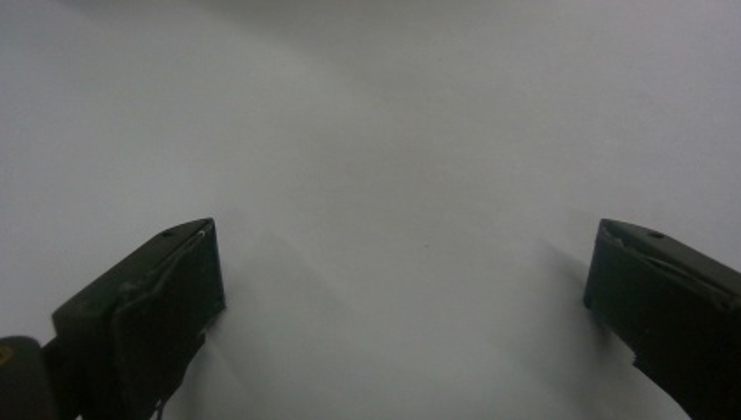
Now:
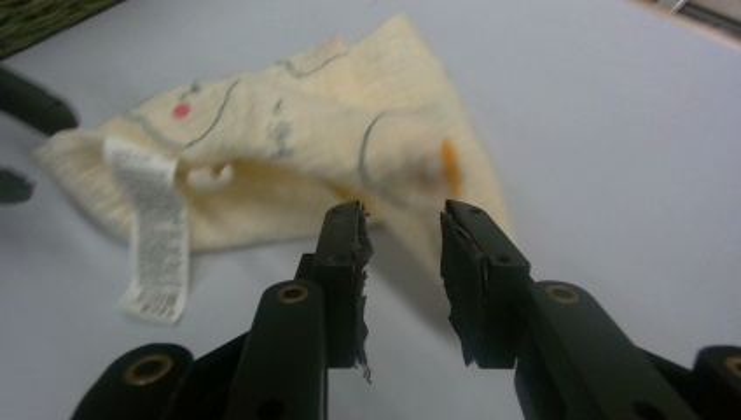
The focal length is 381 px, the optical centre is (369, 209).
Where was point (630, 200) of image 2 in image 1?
out of view
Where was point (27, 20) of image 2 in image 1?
out of view
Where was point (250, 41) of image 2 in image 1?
out of view
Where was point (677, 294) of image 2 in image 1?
out of view
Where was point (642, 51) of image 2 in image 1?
out of view
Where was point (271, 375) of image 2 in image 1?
on the gripper
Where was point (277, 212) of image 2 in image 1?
out of view
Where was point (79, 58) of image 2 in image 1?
out of view
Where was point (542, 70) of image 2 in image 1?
out of view
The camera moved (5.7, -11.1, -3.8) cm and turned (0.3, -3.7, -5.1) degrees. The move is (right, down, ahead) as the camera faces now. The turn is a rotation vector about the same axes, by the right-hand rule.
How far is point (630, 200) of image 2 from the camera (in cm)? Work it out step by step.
Same point in image 1: out of view, so can't triangulate
Depth by eye ~ 20.1 cm
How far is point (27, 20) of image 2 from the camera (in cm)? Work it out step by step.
Same point in image 1: out of view, so can't triangulate
Depth by eye ~ 25.7 cm
